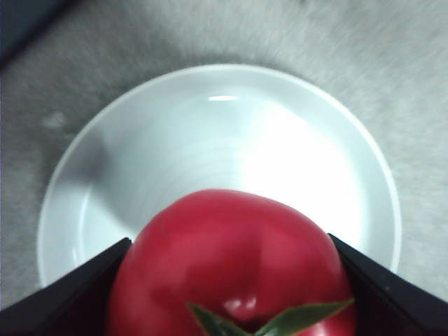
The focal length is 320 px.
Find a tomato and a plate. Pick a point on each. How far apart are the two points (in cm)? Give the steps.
Tomato: at (236, 253), depth ≈ 7.7 cm
Plate: at (255, 129), depth ≈ 17.2 cm
Gap in the image plane ≈ 4.3 cm
Depth gap = 17.2 - 7.7 = 9.5 cm
Total distance = √(gap in the image plane² + depth gap²) = √(4.3² + 9.5²) = 10.4 cm
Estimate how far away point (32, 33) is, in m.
0.16
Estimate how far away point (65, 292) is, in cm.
8.3
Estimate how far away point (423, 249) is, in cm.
20.1
